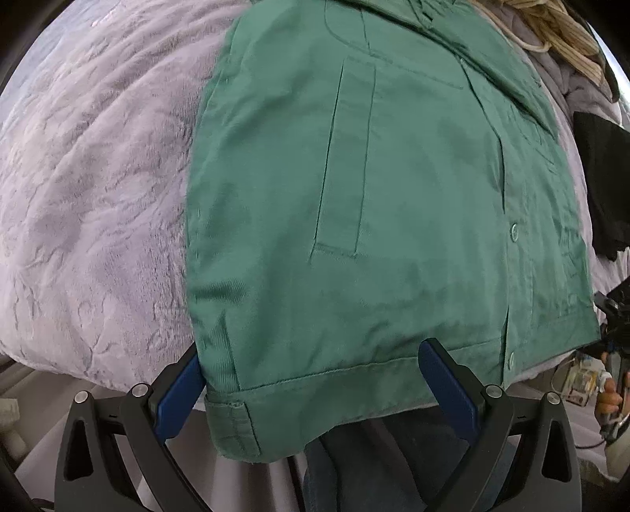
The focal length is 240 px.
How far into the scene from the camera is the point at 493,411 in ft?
0.17

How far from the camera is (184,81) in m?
0.12

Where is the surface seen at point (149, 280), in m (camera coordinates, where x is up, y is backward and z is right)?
(-0.008, -0.118, -0.098)

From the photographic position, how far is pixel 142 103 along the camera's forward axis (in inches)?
4.35

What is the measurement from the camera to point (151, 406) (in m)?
0.06

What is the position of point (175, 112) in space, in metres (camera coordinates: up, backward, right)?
(0.104, -0.118, -0.095)

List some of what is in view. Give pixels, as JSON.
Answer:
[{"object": "lilac plush blanket", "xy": [98, 196]}, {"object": "beige knitted garment", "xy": [551, 35]}, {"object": "green button shirt", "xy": [393, 196]}]

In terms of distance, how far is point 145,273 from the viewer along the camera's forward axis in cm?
11.7

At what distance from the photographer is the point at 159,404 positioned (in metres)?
0.07

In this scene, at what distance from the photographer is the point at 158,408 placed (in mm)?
63

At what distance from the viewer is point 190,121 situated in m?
0.12
